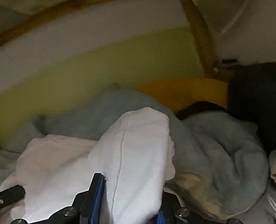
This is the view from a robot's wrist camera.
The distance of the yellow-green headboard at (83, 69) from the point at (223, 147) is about 80.5 centimeters.
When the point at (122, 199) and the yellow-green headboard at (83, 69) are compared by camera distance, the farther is the yellow-green headboard at (83, 69).
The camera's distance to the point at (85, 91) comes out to 94.4 centimeters.
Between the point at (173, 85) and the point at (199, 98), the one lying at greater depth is the point at (173, 85).
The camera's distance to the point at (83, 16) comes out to 88.1 centimeters.
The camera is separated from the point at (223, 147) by 42.4 centimeters.
